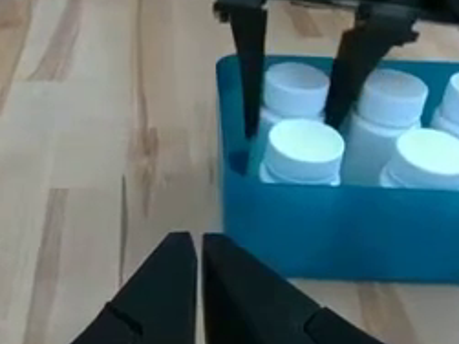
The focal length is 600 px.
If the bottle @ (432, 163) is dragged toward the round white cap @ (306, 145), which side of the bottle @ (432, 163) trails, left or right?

Right

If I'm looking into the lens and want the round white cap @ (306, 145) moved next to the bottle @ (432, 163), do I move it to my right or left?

Left

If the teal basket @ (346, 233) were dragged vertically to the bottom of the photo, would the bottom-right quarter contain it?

Yes

